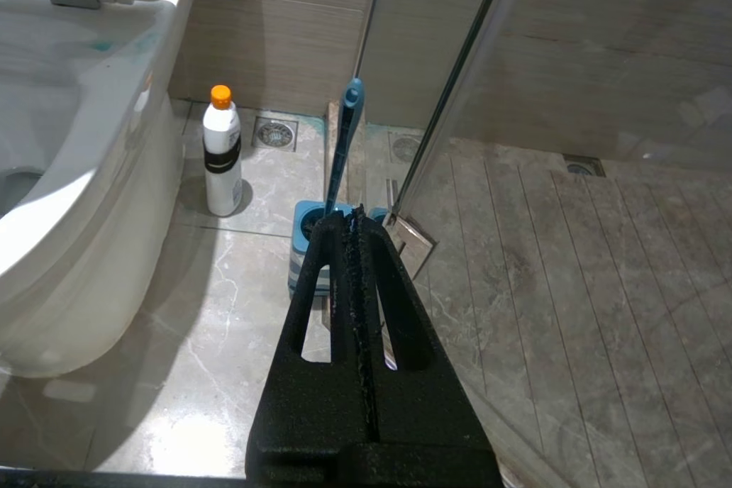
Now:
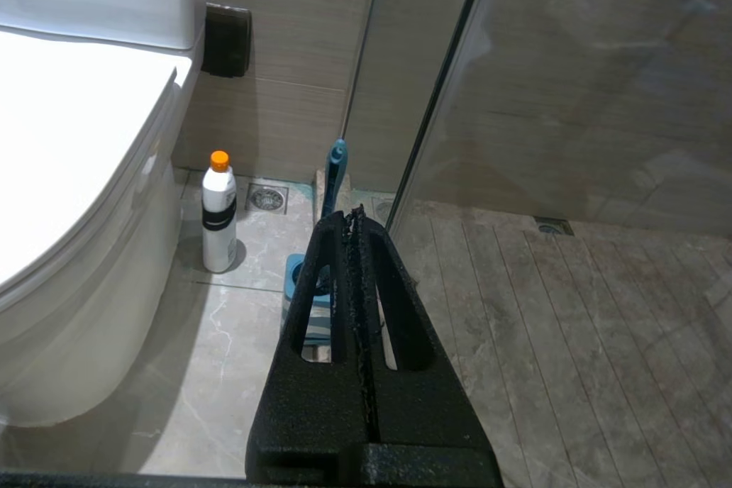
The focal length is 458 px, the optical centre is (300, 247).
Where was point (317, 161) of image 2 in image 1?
[330, 92]
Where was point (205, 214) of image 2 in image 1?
[207, 155]
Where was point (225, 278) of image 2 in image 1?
[230, 222]
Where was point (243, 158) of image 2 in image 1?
[249, 89]
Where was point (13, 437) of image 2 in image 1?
[19, 387]
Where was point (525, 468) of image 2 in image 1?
[535, 423]
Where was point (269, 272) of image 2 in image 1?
[277, 215]
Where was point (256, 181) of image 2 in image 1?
[263, 115]
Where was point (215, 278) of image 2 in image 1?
[220, 222]
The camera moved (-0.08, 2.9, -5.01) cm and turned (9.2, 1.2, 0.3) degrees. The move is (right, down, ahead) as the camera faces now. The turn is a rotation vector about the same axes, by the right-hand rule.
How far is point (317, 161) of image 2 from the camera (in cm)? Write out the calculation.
Same point in image 1: (330, 92)
Lens distortion: small
With the camera's turn undone = (330, 92) rotated by (-9.2, -1.2, -0.3) degrees = (319, 170)
Parallax in y = 170 - 161 = 9 px, too small to triangulate
Depth by eye: about 105.6 cm
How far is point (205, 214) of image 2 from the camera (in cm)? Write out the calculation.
Same point in image 1: (207, 155)
Lens distortion: small
With the camera's turn undone = (207, 155) rotated by (-9.2, -1.2, -0.3) degrees = (199, 230)
Parallax in y = 230 - 214 = 16 px
Pixels from centre = 230 - 247 = -17 px
Depth = (focal length * move down - pixels from centre * move ahead) / parallax = (458 * 2.9 - (-17) * (-5.01)) / 16 = (1328.2 - 85.17) / 16 = 1243.03 / 16 = 77.7 cm
